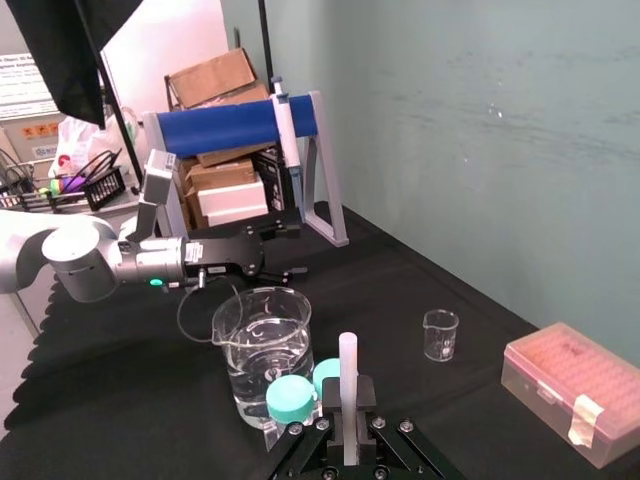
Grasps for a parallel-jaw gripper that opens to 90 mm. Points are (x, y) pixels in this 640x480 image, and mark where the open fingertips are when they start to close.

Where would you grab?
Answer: [[414, 335], [465, 342]]

